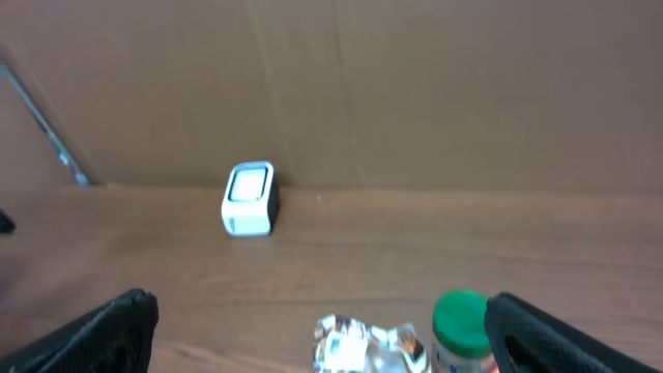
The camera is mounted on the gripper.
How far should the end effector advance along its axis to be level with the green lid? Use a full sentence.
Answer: Along where the gripper points, the separation between its tips and the green lid is 0.167 m.
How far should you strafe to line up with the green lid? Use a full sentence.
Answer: The side-to-side move that centers the gripper on the green lid is 0.127 m to the right.
